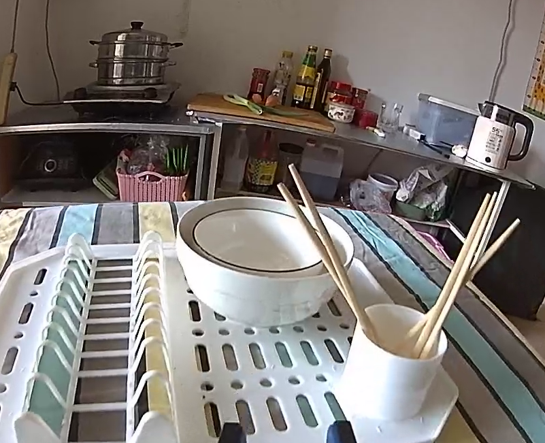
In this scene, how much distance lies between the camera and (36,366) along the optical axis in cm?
24.4

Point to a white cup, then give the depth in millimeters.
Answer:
(396, 366), 252 millimeters

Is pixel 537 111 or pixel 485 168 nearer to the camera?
pixel 485 168

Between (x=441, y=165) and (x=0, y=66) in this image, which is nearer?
(x=0, y=66)

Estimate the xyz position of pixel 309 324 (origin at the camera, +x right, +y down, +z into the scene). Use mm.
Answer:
(34, 94, 375)

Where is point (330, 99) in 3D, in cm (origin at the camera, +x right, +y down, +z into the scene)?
(21.6, -48.0, 157.0)

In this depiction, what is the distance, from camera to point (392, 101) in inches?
64.73

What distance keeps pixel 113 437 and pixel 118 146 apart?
1269mm

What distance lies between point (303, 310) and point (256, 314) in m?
0.038

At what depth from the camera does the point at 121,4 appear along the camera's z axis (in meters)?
1.420

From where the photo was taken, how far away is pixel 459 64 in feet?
5.232

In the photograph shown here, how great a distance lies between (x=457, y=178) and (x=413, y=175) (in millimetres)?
287

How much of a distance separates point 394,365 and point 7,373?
28.4 centimetres

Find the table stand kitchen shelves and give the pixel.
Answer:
[127, 131]

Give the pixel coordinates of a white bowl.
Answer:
(263,260)

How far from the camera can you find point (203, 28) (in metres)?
1.503

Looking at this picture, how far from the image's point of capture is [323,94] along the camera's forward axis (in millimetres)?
1597

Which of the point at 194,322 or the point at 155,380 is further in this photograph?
the point at 194,322

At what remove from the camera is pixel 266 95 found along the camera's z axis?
1590 mm

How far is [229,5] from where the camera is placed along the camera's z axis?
147.8 centimetres
